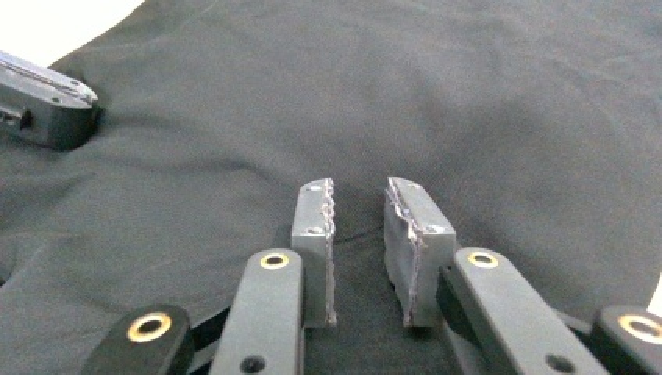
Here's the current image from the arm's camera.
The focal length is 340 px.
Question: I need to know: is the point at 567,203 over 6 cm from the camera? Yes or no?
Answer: Yes.

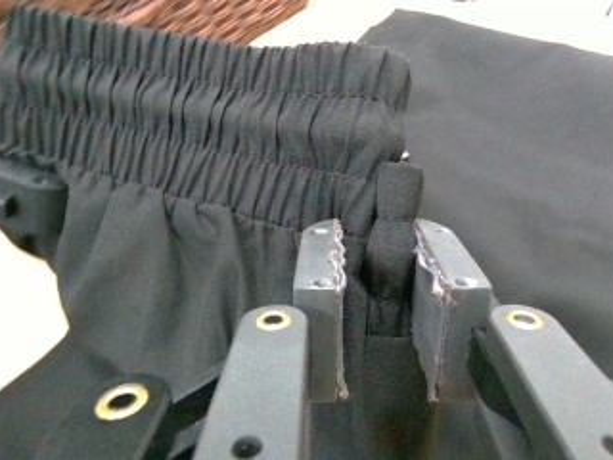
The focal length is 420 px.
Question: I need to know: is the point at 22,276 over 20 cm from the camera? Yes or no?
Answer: Yes.

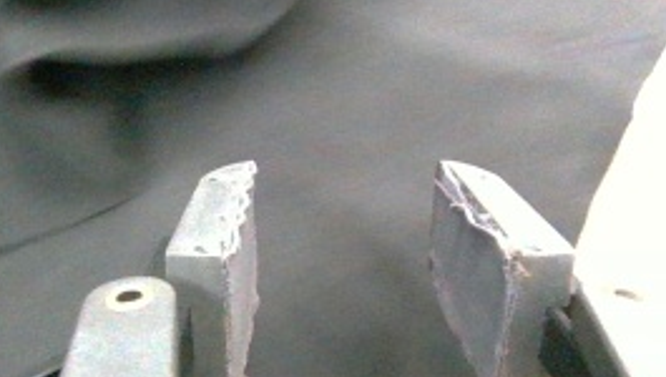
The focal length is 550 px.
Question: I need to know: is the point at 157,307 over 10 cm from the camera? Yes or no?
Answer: No.

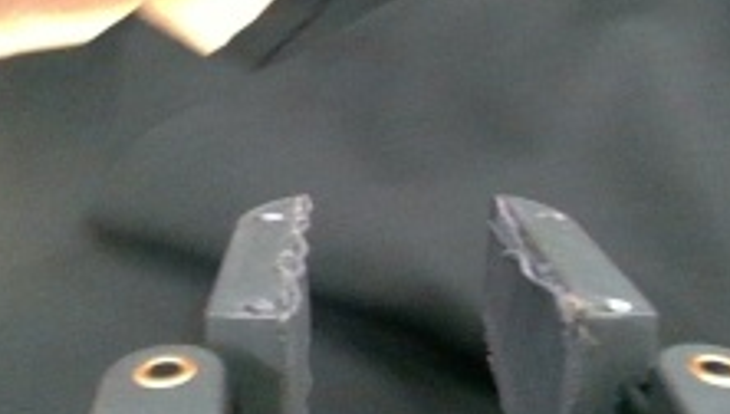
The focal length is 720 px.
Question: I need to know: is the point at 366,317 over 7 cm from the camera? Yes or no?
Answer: Yes.

